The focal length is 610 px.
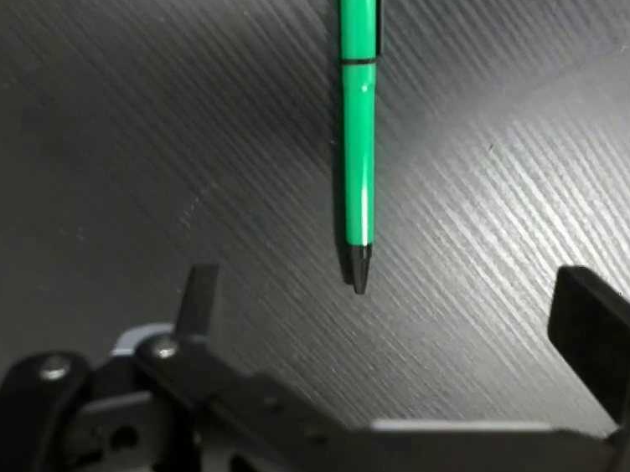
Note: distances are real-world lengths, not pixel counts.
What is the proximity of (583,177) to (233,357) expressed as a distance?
150mm

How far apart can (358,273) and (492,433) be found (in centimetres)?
13.5

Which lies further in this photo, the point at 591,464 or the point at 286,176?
the point at 286,176

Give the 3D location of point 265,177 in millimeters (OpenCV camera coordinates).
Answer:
(-18, -21, 218)

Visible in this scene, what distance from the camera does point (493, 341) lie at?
0.259m

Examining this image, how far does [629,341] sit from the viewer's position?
13.3 centimetres

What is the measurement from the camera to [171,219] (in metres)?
0.218

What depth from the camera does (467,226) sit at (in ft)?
0.783

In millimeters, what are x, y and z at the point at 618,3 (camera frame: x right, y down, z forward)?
(104, -80, 218)

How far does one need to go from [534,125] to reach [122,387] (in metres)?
0.178

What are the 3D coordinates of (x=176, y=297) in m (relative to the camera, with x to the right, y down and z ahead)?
(-0.052, 0.023, 0.228)

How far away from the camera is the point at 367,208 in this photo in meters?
0.220

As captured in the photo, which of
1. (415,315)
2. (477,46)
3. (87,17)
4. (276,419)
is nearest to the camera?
(276,419)

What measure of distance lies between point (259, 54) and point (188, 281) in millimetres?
94

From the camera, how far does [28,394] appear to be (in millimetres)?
98

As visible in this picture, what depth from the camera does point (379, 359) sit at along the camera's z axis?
9.93 inches

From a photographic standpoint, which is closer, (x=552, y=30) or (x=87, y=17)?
(x=87, y=17)

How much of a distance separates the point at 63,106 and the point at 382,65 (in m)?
0.109

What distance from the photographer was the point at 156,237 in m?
0.219

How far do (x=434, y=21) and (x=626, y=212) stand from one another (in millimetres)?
109

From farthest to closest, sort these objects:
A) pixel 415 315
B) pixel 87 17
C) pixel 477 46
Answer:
1. pixel 415 315
2. pixel 477 46
3. pixel 87 17

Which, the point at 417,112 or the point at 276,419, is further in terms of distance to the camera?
the point at 417,112

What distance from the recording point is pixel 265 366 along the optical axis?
0.804 feet
